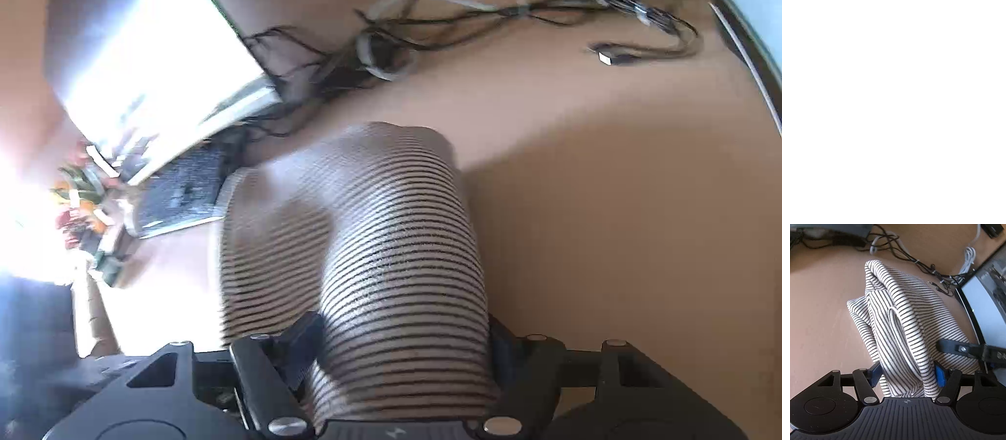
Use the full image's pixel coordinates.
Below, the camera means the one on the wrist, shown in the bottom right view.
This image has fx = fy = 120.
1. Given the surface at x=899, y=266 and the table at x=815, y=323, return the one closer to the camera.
the table at x=815, y=323
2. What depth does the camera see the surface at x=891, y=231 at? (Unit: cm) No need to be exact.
The depth is 28 centimeters.
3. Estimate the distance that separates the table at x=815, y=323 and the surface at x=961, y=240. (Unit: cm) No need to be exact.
Estimated: 50 centimeters.
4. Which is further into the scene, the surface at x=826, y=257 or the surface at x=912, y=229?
The surface at x=912, y=229 is more distant.
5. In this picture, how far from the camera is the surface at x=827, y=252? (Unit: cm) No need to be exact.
Roughly 23 centimeters.
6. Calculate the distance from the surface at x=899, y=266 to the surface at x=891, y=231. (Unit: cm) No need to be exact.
Close to 12 centimeters.
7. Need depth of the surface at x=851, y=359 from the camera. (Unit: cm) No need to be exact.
Maybe 15 centimeters.
